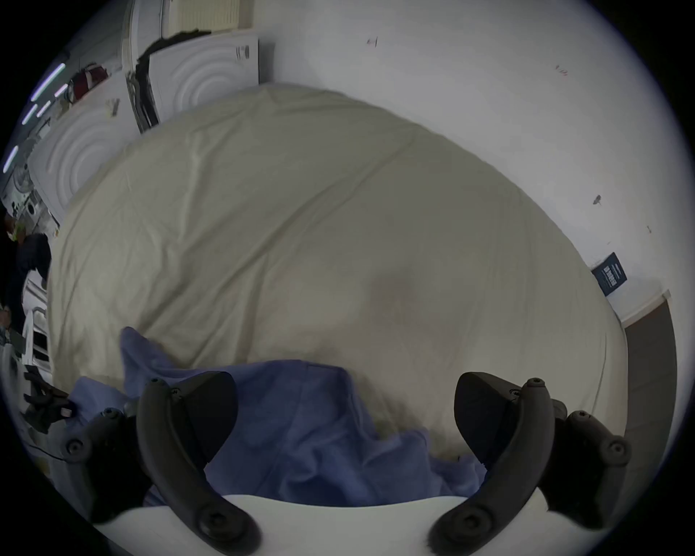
Could you work out the distance between pixel [428, 370] and pixel [272, 374]? Report lengths in cm.
=> Somewhere around 13 centimeters.
How far does pixel [428, 370] lie from the point of view of this shot? Report lengths in cm.
=> Its depth is about 16 centimeters.
Find the distance between pixel [272, 374] and the camera. Report lengths in cm.
=> Approximately 14 centimeters.
Please identify which of pixel [378, 140] and pixel [466, 274] is nearest the camera.
=> Closer: pixel [466, 274]
Pixel [315, 138] and pixel [242, 148]: which is further from the camera?
=> Pixel [315, 138].
Distance from pixel [378, 140] to pixel [242, 148]? Report lengths in cm.
=> I'd say 27 centimeters.
Pixel [439, 270]: more than 10 centimeters from the lens or not? Write 1 for yes and 0 for no.
=> 1
